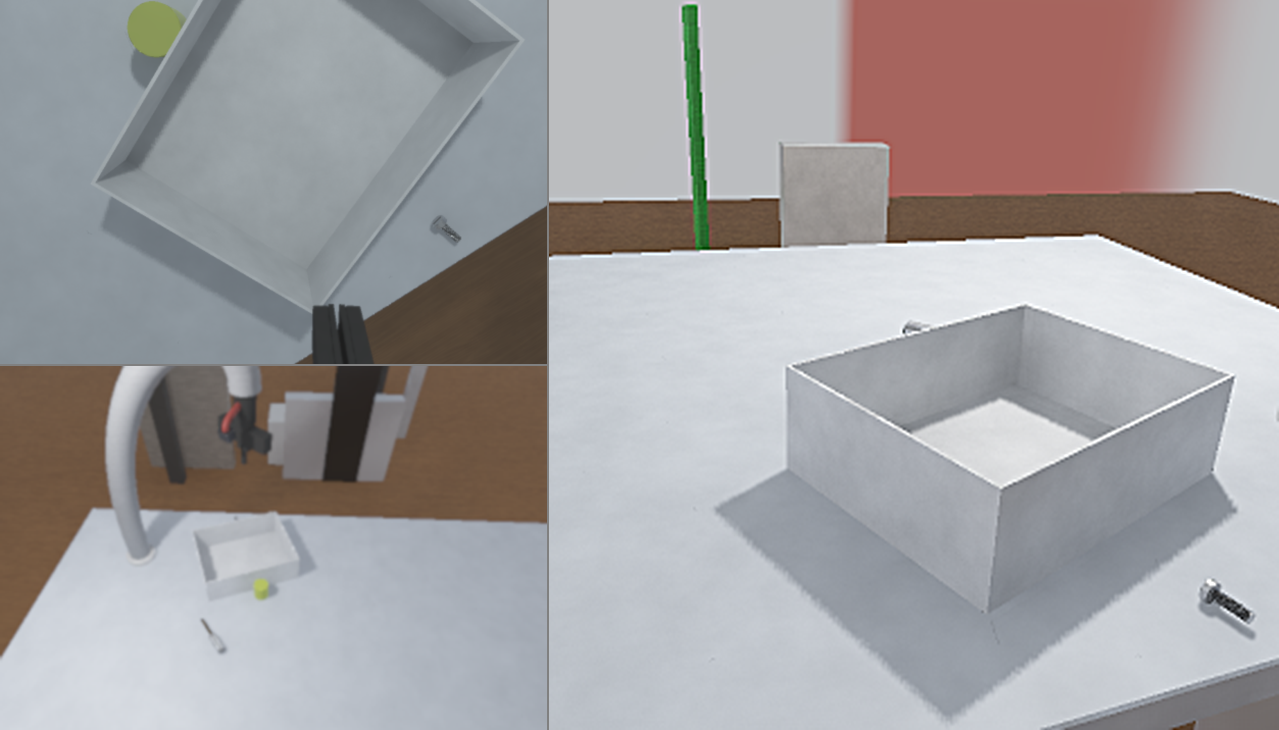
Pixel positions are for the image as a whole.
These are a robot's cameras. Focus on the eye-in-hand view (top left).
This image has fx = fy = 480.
Which way, and how far, should the hand shift sideways to be centered on the cylinder? I need it in millimetres. -> 121 left
What is the remaining forward travel for the fingers to reach the cylinder? I need it in millimetres. Number only. -> 317
For alignment with the cylinder, how much vertical motion in the tool frame does the gripper need? I need it in millimetres. -> 62 up
